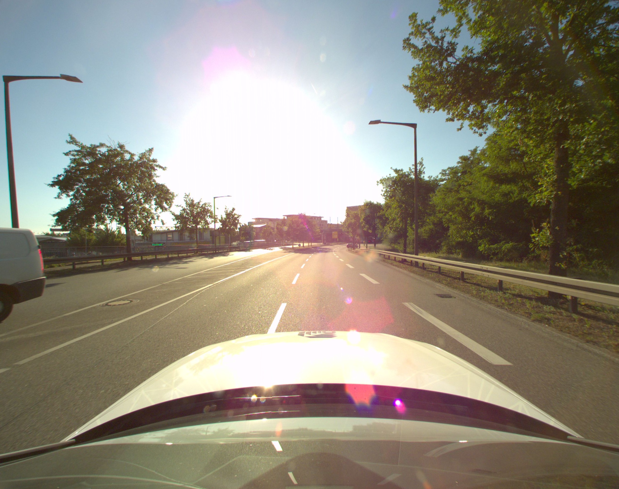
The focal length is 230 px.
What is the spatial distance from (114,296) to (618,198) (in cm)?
1830

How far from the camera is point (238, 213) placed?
1729 inches

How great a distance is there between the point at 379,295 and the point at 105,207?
1838 centimetres

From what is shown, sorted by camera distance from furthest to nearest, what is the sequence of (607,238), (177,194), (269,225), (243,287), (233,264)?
(269,225) > (177,194) > (233,264) > (607,238) > (243,287)

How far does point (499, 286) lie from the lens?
23.8 feet

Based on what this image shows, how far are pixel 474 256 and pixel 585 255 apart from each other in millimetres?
6545

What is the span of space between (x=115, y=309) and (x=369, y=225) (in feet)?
89.0

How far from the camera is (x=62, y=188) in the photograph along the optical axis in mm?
14480

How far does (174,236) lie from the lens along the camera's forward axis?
2089 inches

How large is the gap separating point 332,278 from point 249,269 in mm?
6360

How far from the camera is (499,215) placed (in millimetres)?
14013

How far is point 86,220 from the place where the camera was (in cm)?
1459

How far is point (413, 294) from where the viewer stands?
700cm

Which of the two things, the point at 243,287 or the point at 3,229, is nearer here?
the point at 3,229

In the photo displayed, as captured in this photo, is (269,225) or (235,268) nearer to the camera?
(235,268)

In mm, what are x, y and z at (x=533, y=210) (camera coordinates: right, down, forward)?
(11476, -1702, 12111)

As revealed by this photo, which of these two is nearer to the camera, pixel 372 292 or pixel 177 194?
pixel 372 292

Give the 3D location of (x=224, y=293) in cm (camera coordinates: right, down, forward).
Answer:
(-287, 158, 742)

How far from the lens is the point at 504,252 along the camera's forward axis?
13.3m

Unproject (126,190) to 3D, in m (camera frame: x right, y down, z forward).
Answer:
(-13.13, -3.64, 16.28)

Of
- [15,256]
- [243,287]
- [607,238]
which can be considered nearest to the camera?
[15,256]

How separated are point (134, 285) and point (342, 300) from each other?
817 cm

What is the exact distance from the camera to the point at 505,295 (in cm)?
576
